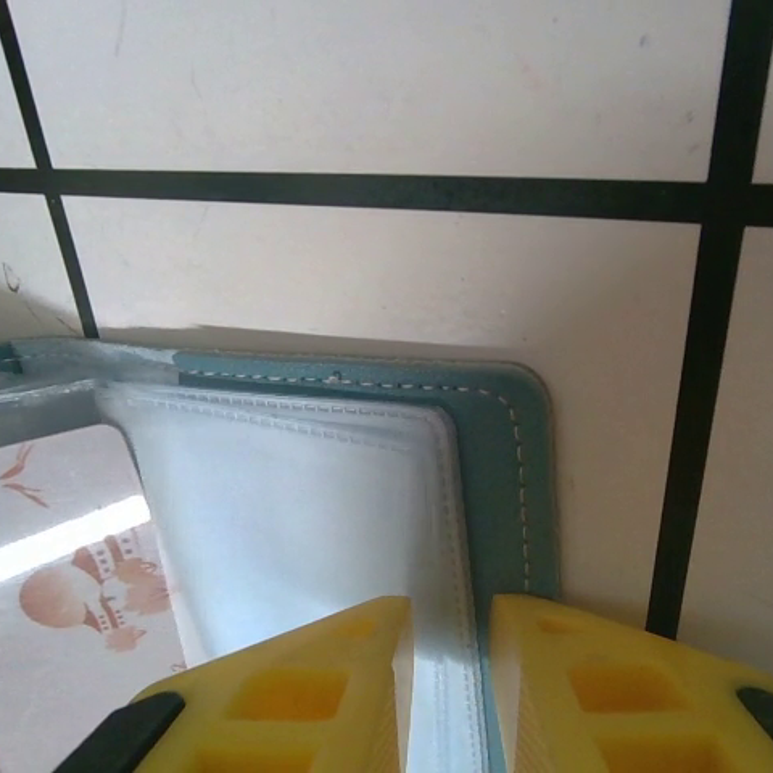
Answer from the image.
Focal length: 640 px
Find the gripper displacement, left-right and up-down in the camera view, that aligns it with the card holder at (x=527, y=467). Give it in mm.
Right: 9 mm / up: 28 mm.
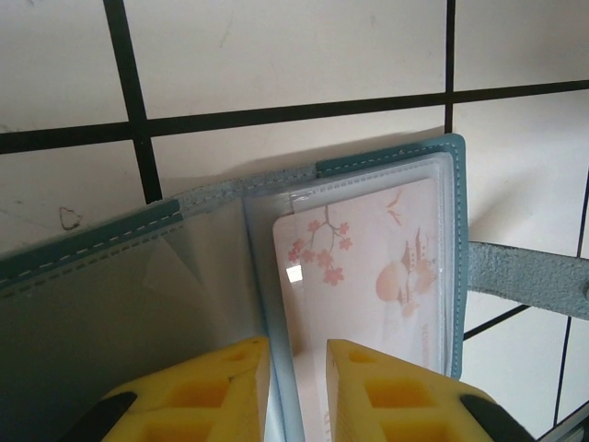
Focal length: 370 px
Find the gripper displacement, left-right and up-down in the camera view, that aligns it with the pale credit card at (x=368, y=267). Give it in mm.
Right: 20 mm / up: 15 mm.
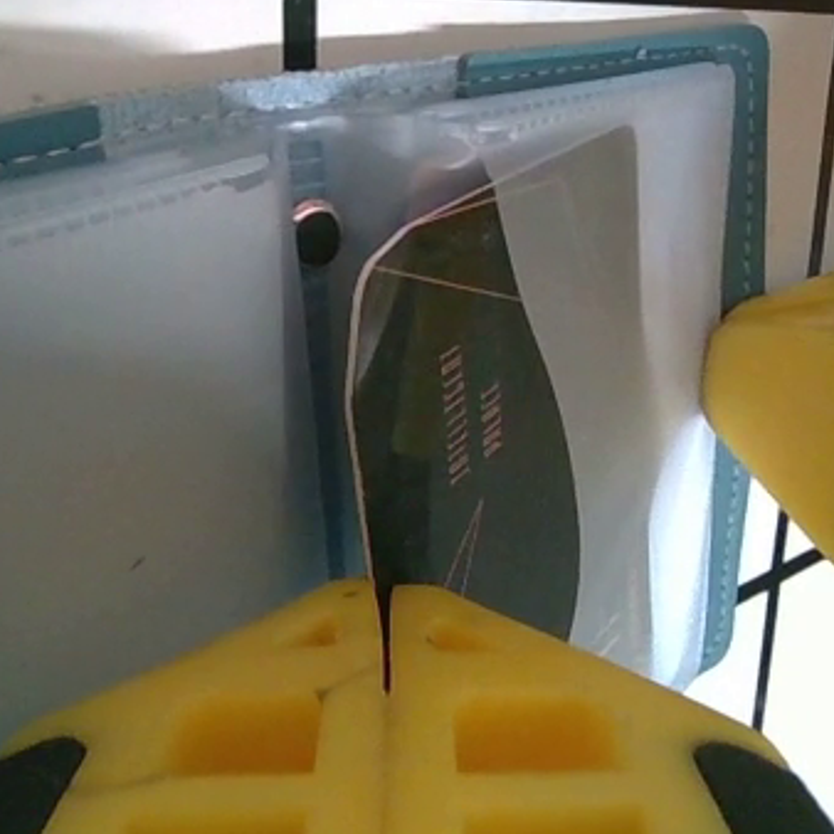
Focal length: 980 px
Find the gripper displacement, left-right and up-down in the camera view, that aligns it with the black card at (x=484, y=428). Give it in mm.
Right: 11 mm / up: 10 mm.
